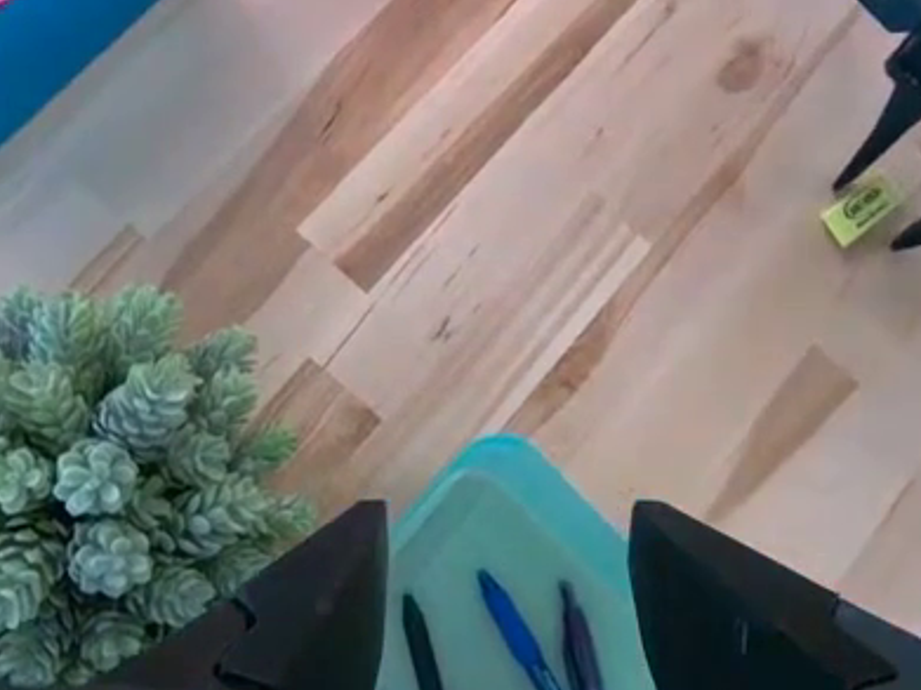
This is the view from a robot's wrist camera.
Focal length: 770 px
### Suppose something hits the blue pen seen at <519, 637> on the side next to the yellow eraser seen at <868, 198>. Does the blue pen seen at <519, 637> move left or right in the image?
left

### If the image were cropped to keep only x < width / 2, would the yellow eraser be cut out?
yes

